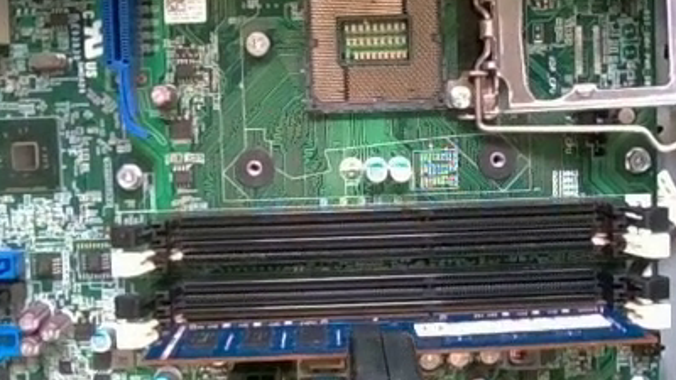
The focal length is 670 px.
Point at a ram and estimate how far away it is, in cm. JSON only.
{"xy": [283, 335], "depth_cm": 19.1}
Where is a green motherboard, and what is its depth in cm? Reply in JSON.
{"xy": [232, 122], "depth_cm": 20.7}
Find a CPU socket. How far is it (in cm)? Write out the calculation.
Pixel: (376, 41)
Opposite edges: (310, 45), (440, 39)
Apparent size = √((440 - 310)² + (45 - 39)²) = 130 px
Actual size ≈ 3.9 cm
Distance from the camera = focal length × actual size / apparent size = 670 × 3.9 / 130 = 20.1 cm
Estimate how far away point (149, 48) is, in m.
0.206
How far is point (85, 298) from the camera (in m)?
0.210
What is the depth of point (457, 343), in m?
0.174
